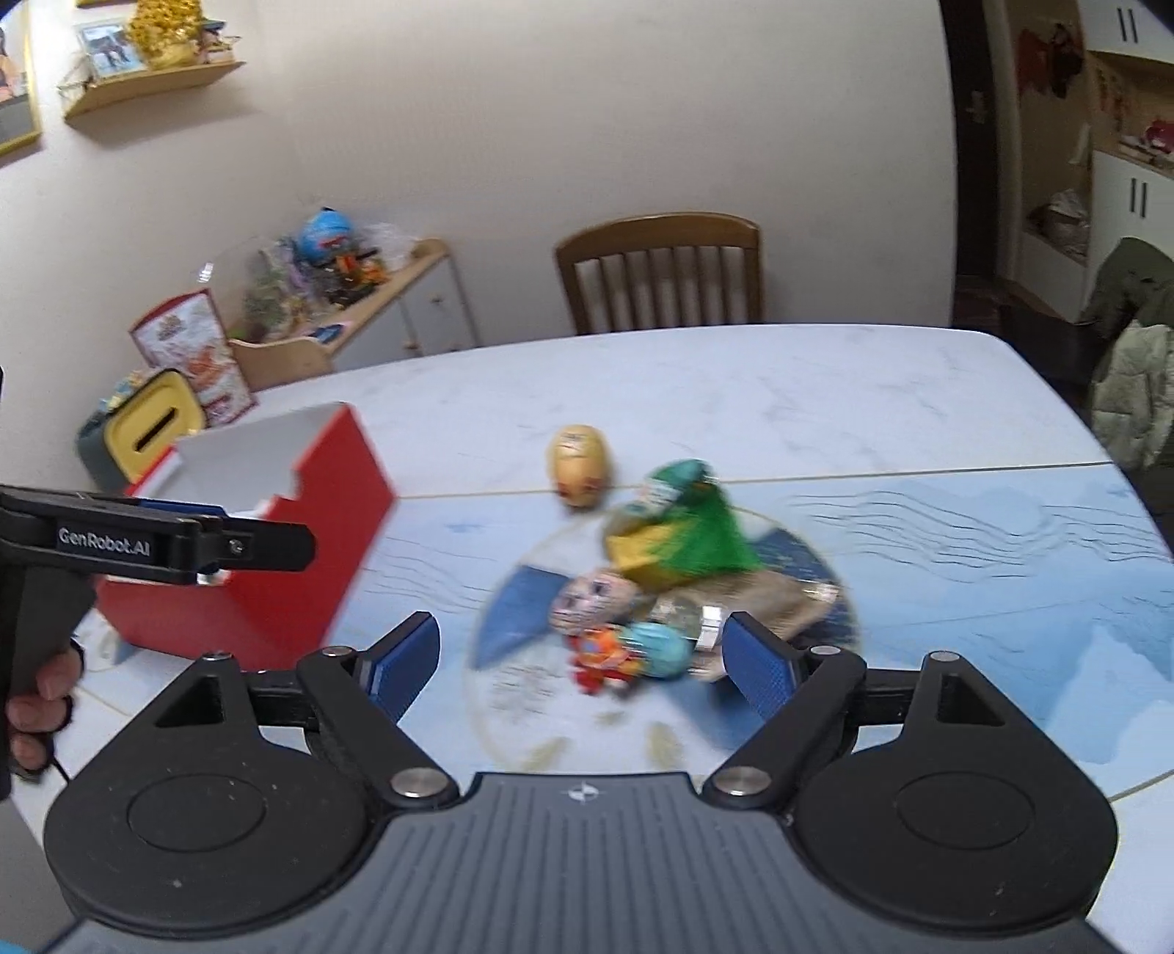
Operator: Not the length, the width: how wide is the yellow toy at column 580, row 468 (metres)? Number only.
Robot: 0.046
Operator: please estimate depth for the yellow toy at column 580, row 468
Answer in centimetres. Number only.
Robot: 41.1
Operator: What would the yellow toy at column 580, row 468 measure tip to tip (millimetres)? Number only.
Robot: 67
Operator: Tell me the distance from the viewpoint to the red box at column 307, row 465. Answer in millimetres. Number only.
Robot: 374
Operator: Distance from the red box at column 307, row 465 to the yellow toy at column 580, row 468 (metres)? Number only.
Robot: 0.206
